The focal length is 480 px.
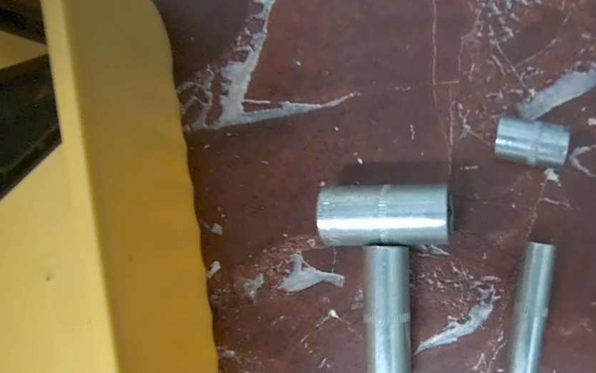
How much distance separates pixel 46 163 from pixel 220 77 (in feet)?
0.267

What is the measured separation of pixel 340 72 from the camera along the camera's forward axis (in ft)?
0.641

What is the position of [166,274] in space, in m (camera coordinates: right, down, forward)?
(-0.041, 0.028, 0.177)

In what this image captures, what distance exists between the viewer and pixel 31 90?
0.688ft

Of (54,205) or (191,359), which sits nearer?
(191,359)

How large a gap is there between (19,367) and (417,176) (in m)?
0.185

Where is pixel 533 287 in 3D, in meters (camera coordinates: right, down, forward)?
(0.079, 0.031, 0.148)

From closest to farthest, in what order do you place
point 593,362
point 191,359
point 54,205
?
point 593,362, point 191,359, point 54,205

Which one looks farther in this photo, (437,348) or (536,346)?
(437,348)

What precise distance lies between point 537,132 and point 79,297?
193mm

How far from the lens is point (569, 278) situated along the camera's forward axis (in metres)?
0.152

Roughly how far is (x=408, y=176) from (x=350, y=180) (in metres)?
0.023

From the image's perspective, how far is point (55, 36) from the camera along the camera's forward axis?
154mm

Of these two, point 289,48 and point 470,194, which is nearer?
point 470,194

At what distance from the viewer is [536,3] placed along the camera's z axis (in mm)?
167

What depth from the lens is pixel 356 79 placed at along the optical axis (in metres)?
0.193

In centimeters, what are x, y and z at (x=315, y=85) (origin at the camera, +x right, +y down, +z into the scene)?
(0.9, -3.6, 19.9)

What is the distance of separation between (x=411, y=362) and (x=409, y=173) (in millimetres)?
67

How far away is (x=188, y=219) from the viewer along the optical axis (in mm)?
202

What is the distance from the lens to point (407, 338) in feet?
0.541

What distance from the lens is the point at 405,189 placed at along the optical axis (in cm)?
16.5

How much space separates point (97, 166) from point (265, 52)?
8.1cm

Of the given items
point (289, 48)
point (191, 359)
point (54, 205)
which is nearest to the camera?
point (191, 359)
